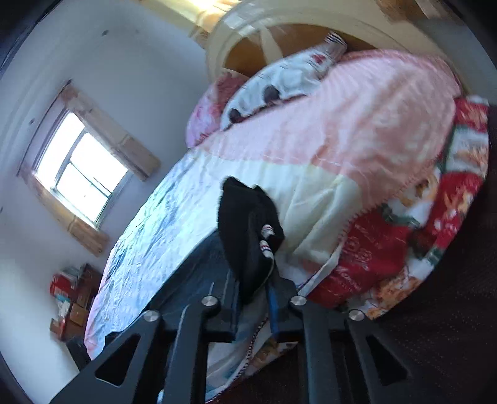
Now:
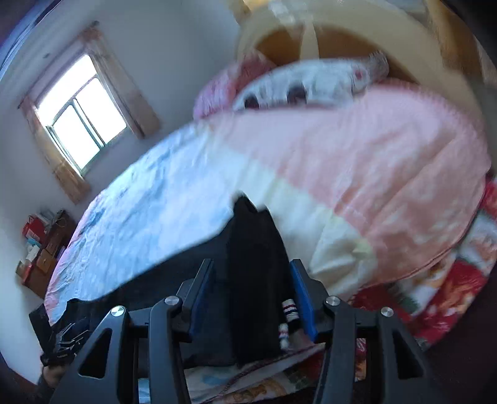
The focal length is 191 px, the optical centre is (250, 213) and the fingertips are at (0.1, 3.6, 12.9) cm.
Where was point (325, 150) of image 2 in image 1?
[300, 128]
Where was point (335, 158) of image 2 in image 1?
[308, 130]
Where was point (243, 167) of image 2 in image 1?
[238, 167]
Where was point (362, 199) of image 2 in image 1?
[333, 151]
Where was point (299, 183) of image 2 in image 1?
[282, 159]
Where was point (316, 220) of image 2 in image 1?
[296, 176]
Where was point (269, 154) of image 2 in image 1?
[256, 149]
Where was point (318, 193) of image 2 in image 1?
[297, 159]
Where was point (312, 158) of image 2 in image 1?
[290, 138]
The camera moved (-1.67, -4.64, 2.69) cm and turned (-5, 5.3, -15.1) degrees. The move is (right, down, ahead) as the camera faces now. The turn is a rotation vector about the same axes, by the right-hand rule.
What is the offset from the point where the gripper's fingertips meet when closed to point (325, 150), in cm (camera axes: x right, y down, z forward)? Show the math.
In image 1: (300, 128)
Lens distortion: too large to triangulate
Estimated depth ~ 23.5 cm
Right of the camera ~ 10.1 cm
Down from the camera ~ -8.4 cm
From the fingertips = (right, down, depth) - fingertips = (10.1, -8.4, 23.5) - (0.1, 3.6, 12.9) = (10.0, -12.0, 10.6) cm
Between the fingers? no
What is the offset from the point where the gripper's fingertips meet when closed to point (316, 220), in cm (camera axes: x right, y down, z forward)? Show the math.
In image 1: (296, 176)
Lens distortion: small
With the camera's turn undone = (296, 176) rotated by (5, -5.3, 15.1) degrees = (289, 171)
Disparity in y = 171 - 220 = -49 px
Pixels from centre = 171 - 213 = -42 px
Depth = (focal length * move down - pixels from centre * move ahead) / disparity = (191 * (-4.64) - (-42) * 2.69) / (-49) = (-886.24 - (-112.98)) / (-49) = -773.26 / (-49) = 15.8 cm
Right of the camera ~ 5.7 cm
Down from the camera ~ 0.7 cm
From the fingertips = (right, down, depth) - fingertips = (5.7, 0.7, 15.8) - (0.1, 3.6, 12.9) = (5.6, -2.9, 2.9) cm
Between the fingers? no
